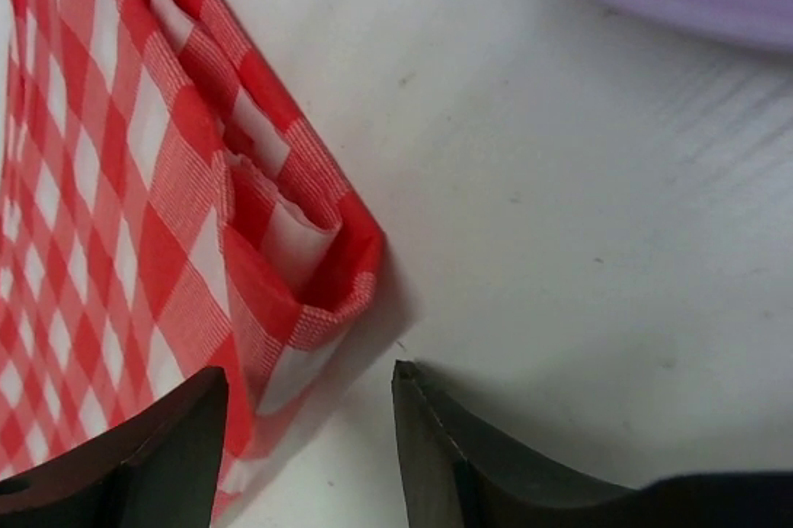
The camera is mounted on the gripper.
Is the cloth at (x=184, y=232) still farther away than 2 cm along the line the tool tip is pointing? Yes.
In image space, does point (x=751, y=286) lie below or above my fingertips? Above.
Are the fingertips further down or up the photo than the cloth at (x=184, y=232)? Down.
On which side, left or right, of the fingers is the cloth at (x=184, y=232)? left
